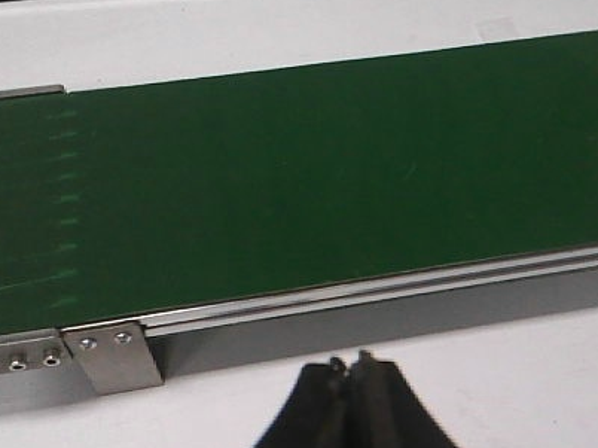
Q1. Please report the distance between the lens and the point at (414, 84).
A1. 426 mm.

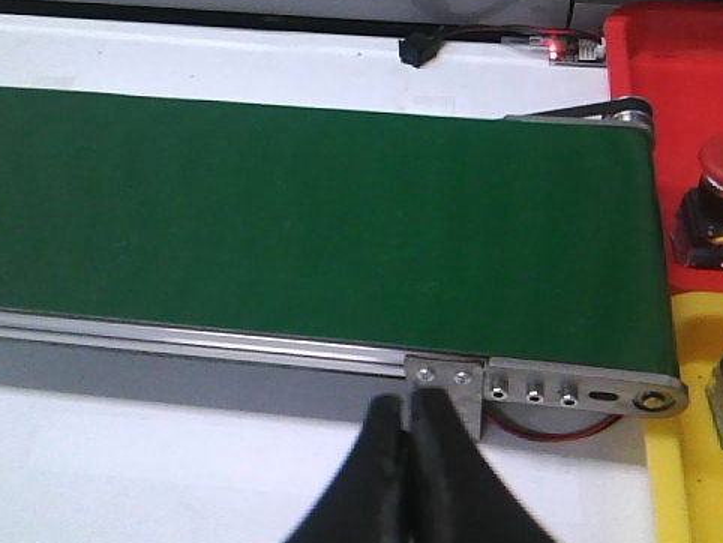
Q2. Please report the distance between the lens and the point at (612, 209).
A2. 335 mm.

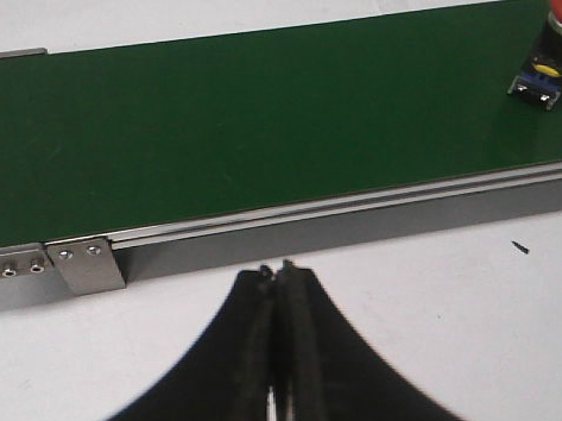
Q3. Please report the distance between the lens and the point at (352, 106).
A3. 393 mm.

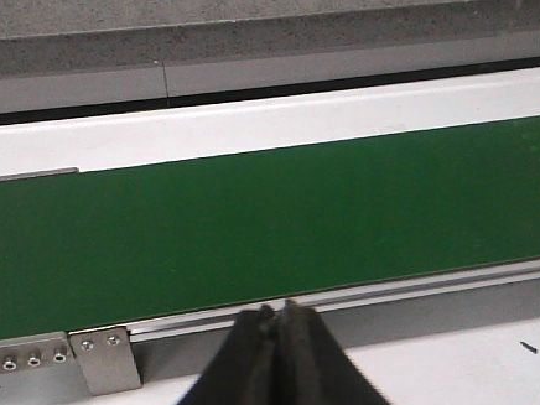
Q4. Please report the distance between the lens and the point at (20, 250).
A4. 420 mm.

